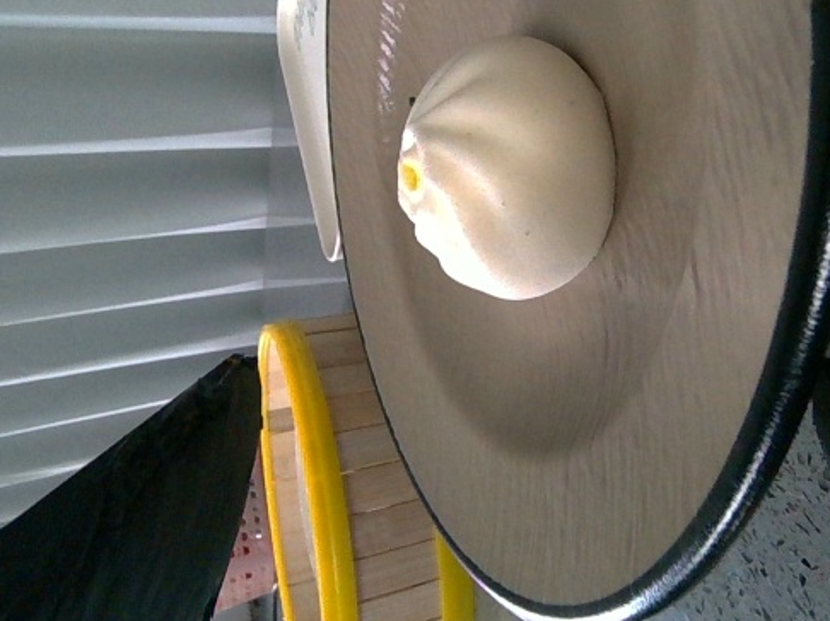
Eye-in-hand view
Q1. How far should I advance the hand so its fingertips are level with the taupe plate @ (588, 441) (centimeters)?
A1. Around 1.8 cm forward.

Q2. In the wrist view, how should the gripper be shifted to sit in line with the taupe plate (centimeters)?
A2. 1.6 cm to the right and 3.4 cm down.

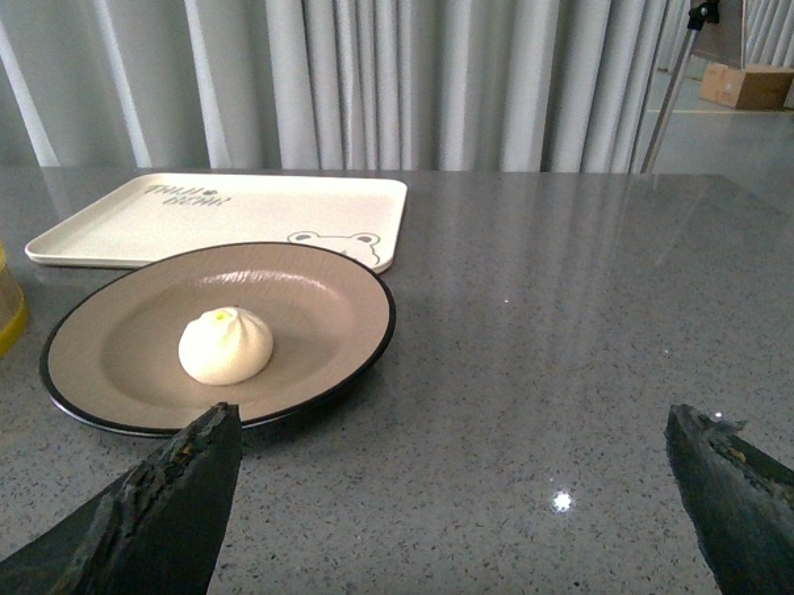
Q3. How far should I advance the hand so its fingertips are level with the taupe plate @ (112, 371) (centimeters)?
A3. Around 18.1 cm forward.

